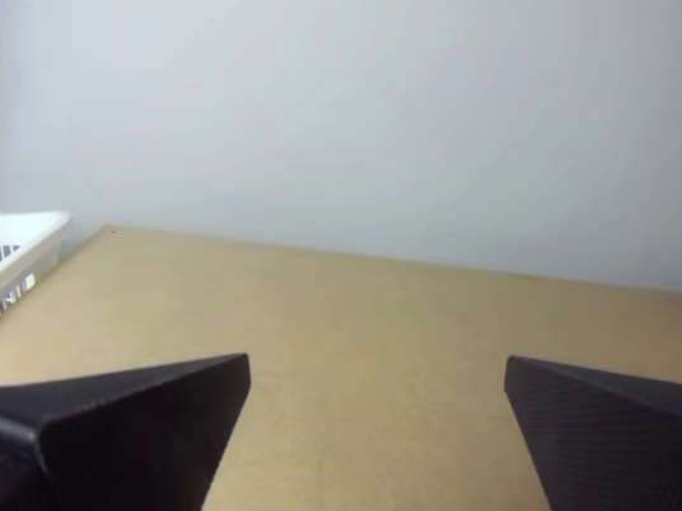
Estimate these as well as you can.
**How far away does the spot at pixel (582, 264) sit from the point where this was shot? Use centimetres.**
71.2 centimetres

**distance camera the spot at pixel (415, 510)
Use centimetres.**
20.1 centimetres

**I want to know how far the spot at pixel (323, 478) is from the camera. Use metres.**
0.217 metres

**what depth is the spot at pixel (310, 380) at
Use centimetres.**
29.9 centimetres

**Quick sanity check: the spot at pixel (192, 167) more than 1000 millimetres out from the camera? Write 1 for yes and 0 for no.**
0

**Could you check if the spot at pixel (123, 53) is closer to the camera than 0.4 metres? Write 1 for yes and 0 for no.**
0

